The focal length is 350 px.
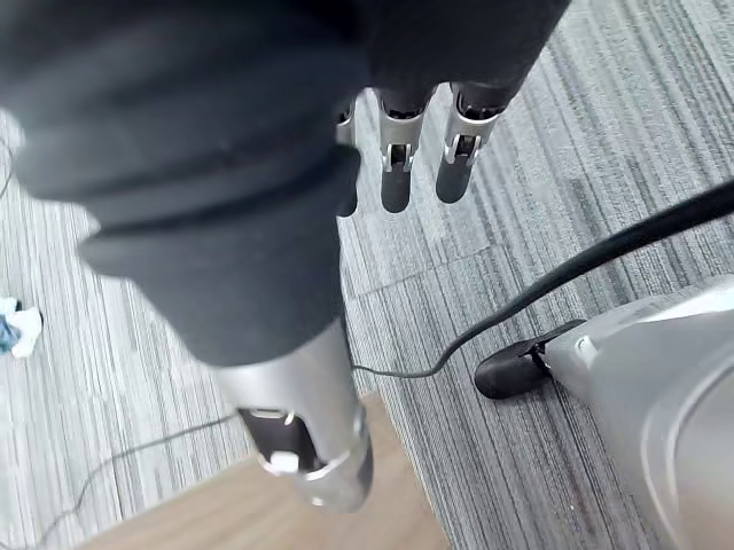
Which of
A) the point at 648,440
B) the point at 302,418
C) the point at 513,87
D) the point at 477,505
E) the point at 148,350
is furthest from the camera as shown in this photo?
the point at 148,350

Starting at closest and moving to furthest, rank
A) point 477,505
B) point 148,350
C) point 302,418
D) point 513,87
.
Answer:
point 302,418
point 513,87
point 477,505
point 148,350

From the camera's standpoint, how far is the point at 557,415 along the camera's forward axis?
0.514 metres

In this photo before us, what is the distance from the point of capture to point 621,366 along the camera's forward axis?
0.212m

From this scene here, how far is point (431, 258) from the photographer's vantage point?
0.605 meters

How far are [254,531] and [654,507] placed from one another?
313mm

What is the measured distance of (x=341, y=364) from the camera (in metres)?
0.067

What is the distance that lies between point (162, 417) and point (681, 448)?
1.081m

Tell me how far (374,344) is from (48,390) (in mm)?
1245

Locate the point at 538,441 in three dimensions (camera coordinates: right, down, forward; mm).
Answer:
(273, 231, 524)

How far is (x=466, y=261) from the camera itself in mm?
579

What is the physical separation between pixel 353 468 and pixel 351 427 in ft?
0.036

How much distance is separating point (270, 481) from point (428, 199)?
1.602 feet

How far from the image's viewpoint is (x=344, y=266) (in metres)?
0.680

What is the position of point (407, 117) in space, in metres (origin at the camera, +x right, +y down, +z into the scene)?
(0.019, -0.065, 0.130)

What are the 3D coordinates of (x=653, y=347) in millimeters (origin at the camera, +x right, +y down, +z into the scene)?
(166, 33, 194)

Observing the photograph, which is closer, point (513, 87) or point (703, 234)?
point (513, 87)

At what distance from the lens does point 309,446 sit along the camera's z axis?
0.069 meters

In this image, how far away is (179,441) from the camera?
91.0 cm

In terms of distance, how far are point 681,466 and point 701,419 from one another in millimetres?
22

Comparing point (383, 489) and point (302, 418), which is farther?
point (383, 489)

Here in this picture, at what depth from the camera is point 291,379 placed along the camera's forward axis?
0.061 metres

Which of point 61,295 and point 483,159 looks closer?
point 483,159
